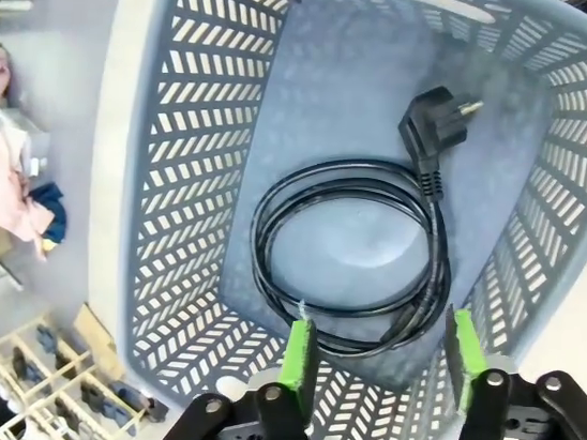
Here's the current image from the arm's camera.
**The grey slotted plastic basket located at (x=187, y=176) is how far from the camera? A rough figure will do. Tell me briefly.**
Looks like 25 centimeters.

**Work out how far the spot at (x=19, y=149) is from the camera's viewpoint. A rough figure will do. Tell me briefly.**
163 centimeters.

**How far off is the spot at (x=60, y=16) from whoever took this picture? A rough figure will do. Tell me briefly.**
Estimated at 152 centimeters.

